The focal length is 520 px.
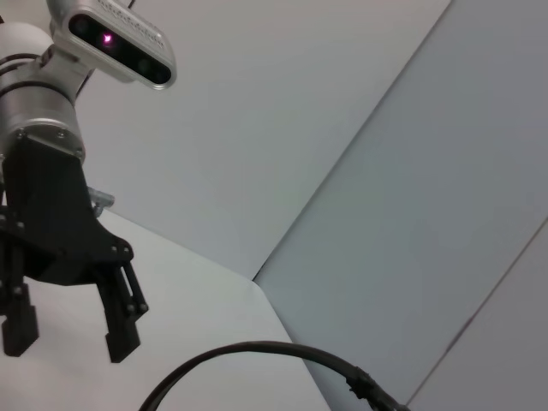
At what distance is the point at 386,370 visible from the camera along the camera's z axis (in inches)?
25.68

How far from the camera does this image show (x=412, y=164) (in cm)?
76.5

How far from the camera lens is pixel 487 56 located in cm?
73.9

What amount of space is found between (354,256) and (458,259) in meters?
0.17

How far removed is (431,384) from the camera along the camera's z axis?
23.47 inches

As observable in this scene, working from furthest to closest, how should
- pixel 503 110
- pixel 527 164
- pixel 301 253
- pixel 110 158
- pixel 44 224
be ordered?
pixel 301 253 > pixel 110 158 > pixel 503 110 > pixel 527 164 > pixel 44 224

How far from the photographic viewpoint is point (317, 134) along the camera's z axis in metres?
0.87

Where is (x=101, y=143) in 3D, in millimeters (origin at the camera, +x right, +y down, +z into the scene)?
(-263, -93, 770)

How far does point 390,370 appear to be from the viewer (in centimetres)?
64.9

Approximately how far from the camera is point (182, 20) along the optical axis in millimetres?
739

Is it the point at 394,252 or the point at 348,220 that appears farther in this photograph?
the point at 348,220

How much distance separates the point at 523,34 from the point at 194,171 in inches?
20.18

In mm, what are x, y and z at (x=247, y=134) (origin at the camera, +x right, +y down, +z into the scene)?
(-53, -116, 834)

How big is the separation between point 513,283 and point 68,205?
0.47 meters

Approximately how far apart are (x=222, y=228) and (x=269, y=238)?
9.1 centimetres

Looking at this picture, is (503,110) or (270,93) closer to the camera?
(503,110)

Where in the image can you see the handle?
(258, 349)

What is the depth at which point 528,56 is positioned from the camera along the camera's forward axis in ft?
2.24
